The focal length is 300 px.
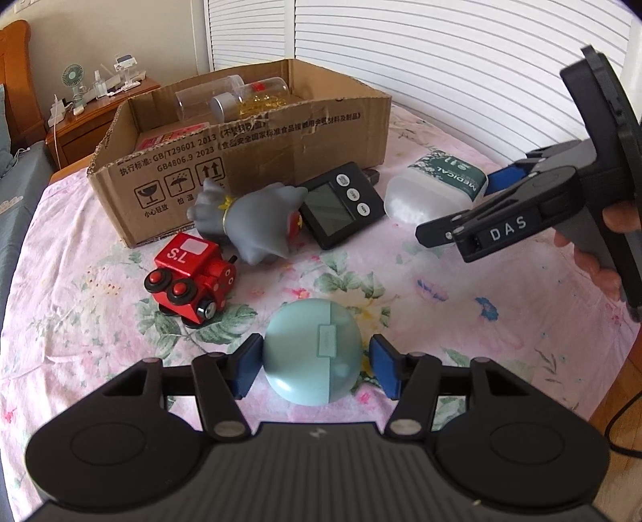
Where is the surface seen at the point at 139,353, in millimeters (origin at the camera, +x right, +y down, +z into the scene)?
(-111, 52, 157)

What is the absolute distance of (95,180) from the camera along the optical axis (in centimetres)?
15.5

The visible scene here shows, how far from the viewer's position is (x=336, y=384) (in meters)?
0.13

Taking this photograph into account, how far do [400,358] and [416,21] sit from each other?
57.1cm

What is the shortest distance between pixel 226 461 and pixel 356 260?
0.17m

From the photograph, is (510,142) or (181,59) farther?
(181,59)

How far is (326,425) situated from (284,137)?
20.2 cm

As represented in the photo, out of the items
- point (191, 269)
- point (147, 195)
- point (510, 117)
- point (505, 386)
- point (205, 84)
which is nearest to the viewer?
point (505, 386)

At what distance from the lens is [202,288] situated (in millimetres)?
158

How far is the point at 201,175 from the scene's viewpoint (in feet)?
0.65

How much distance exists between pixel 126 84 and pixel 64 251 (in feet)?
3.64

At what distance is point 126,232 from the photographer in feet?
0.65

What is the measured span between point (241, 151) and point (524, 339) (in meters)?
0.24

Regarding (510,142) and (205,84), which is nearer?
(205,84)

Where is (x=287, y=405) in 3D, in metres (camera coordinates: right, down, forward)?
(-0.015, 0.070, 0.143)

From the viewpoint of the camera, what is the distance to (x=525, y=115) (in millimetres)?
334

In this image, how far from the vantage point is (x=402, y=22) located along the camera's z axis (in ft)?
1.30

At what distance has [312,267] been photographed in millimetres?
200

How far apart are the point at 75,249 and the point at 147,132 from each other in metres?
0.21

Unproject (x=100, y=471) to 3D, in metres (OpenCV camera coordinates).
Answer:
(-0.043, 0.040, 0.037)

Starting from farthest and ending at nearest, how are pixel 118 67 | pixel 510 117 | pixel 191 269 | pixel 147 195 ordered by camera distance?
pixel 118 67, pixel 510 117, pixel 147 195, pixel 191 269

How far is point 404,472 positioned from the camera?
0.149 feet

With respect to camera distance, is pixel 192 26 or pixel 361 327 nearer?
pixel 361 327
